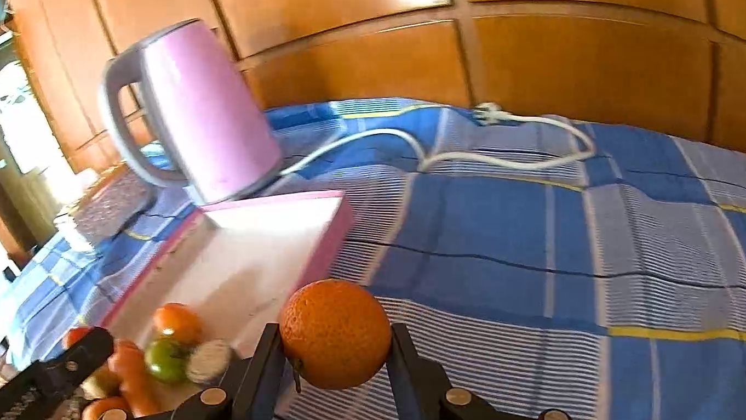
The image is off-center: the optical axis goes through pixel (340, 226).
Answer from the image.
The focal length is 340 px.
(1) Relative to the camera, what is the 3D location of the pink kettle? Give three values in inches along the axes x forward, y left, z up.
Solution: (14.4, 5.7, 5.2)
